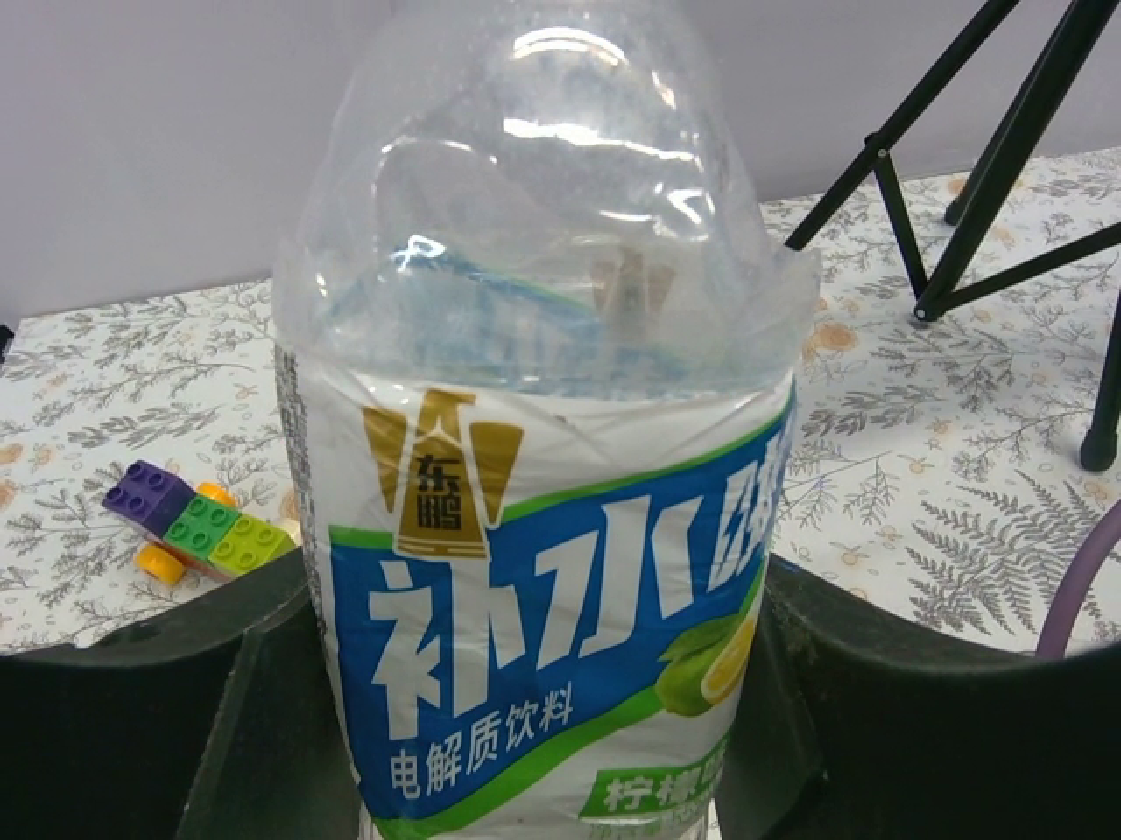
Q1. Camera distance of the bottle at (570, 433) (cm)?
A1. 6.4

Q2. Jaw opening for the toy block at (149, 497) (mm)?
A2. 37

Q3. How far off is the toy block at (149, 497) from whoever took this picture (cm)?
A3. 37.3

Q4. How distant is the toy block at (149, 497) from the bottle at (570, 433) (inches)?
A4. 15.0

